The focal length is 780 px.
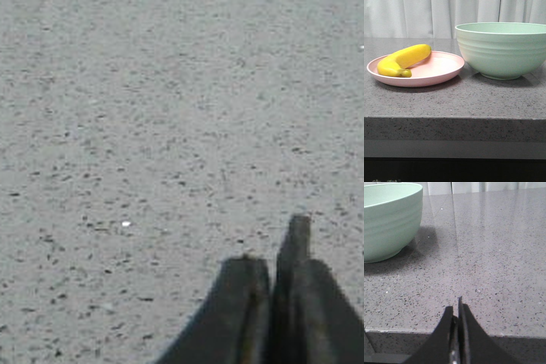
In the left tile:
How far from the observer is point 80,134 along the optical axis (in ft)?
0.98

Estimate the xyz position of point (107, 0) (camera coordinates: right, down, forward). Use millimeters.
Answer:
(-40, -97, 421)

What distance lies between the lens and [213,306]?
0.10 meters

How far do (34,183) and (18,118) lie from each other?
1.85 inches

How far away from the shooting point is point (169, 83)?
339mm

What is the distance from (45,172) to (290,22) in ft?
0.62

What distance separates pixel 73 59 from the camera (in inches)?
13.98

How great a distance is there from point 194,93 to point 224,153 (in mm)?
52

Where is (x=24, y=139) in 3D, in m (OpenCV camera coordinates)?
(-0.056, -0.016, 0.293)

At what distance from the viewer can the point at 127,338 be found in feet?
0.68

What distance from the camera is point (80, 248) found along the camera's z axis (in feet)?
0.78

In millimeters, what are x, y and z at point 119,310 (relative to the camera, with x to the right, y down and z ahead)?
(-16, 34, 217)

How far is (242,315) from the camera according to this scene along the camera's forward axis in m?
0.10

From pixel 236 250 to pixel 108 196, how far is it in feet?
0.16

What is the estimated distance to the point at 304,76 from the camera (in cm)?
35.2

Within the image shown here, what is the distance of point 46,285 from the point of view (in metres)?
0.23

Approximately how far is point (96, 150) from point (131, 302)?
0.276 ft
